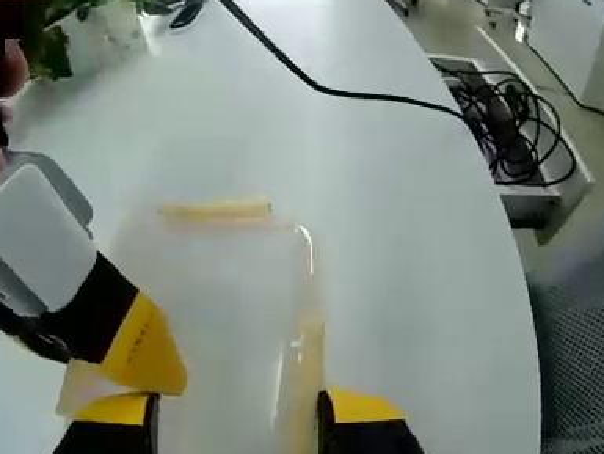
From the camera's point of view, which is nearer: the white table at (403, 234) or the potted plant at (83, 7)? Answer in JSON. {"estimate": "white table"}
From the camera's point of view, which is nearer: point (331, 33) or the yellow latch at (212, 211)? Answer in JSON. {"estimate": "yellow latch at (212, 211)"}
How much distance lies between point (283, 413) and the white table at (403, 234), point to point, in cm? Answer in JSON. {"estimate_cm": 14.9}
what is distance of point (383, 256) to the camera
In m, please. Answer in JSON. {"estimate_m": 0.231}
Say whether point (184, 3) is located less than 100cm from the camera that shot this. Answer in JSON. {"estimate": true}
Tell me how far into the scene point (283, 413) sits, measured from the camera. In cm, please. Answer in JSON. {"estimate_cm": 17.8}
